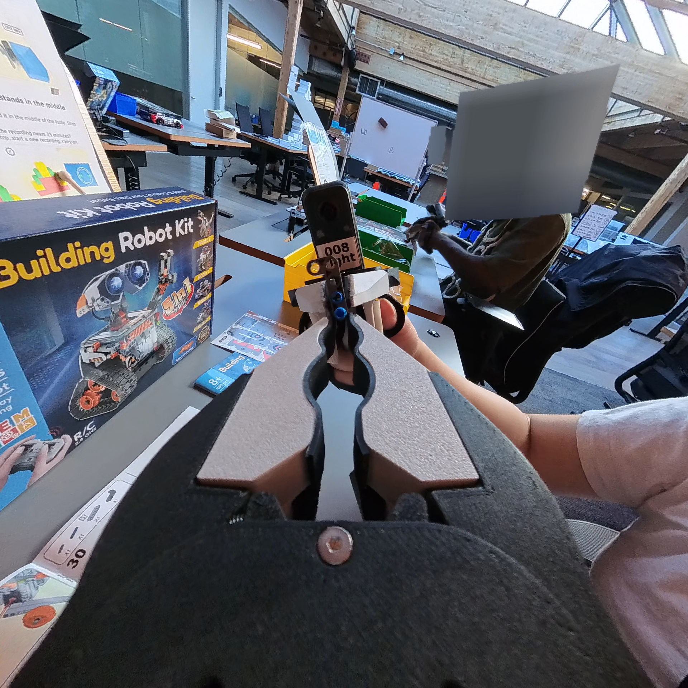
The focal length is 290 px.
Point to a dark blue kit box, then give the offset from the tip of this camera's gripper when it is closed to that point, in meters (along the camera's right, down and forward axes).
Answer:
[104, 290], offset (-0.218, -0.034, 0.110)

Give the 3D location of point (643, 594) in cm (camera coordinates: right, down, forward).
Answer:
(28.8, 24.1, 27.8)

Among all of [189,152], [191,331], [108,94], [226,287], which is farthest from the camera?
[189,152]

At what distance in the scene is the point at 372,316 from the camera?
19.0cm

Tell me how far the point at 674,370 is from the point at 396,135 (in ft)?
11.02

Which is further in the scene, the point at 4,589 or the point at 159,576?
the point at 4,589

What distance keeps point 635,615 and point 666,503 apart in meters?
0.11

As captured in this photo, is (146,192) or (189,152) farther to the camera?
(189,152)

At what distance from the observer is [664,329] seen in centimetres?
362.1

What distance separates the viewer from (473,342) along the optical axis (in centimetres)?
112.1

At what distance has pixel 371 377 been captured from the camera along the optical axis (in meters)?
0.09

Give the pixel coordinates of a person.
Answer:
[514, 260]

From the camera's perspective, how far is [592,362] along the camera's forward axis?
9.247 feet

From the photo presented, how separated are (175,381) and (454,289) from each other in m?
1.04

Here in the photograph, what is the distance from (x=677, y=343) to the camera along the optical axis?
146.4cm

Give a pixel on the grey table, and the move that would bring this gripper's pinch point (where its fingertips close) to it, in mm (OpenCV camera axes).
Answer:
(252,286), offset (-216, -122, 531)

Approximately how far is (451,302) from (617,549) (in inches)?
34.52

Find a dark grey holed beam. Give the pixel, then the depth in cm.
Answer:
[329, 277], 14.6 cm

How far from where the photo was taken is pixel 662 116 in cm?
485.4

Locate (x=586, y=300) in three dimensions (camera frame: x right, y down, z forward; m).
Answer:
(0.855, -0.153, 1.020)

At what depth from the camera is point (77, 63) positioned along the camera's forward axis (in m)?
1.53
